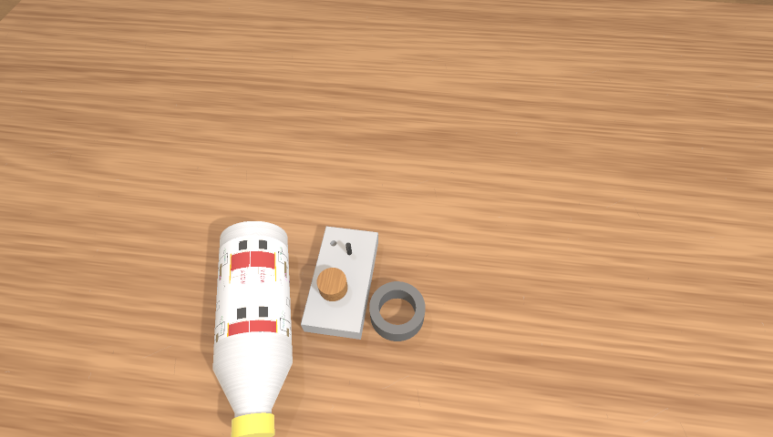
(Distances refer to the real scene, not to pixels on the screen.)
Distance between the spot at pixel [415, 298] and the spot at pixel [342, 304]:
6.3 centimetres
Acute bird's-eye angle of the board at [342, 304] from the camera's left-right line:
82 deg
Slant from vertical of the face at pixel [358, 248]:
90 deg
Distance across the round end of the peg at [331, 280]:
2.5 centimetres
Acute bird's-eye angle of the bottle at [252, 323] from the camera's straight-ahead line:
8 deg
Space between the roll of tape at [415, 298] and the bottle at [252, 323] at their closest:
6.6 centimetres
